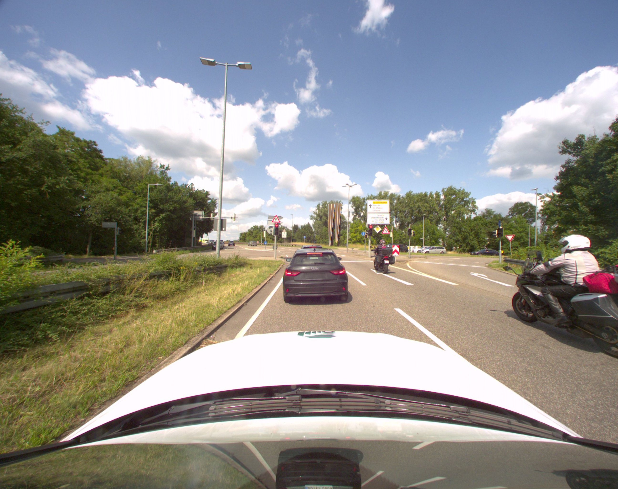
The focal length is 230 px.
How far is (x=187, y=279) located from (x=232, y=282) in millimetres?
1748

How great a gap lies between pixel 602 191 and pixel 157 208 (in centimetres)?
4550

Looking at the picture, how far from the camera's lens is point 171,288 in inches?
223

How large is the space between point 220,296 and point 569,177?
29.9 metres

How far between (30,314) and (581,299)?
25.3ft

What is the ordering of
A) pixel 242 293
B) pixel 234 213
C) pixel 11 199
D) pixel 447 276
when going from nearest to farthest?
1. pixel 242 293
2. pixel 447 276
3. pixel 11 199
4. pixel 234 213

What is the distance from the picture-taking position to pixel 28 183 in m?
13.9

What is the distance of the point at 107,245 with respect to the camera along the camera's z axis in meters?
24.4

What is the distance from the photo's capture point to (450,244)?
262 ft

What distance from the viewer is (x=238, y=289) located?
7162 millimetres

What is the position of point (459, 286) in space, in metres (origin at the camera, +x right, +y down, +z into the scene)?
(5.08, 1.50, 8.04)

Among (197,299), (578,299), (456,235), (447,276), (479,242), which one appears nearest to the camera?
(578,299)

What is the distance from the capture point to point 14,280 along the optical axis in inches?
123

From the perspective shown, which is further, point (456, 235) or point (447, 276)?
point (456, 235)

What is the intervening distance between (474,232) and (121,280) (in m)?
89.0

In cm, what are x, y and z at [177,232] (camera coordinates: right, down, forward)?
(-2433, -189, 4135)

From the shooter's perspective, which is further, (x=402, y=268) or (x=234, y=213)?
(x=234, y=213)

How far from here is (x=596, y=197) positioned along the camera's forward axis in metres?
17.4

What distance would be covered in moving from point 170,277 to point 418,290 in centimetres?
749

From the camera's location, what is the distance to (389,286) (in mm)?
8130

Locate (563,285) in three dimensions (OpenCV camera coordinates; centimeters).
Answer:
(392, 65, 362)

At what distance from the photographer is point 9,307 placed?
9.69ft

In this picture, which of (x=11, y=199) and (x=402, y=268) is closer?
(x=402, y=268)
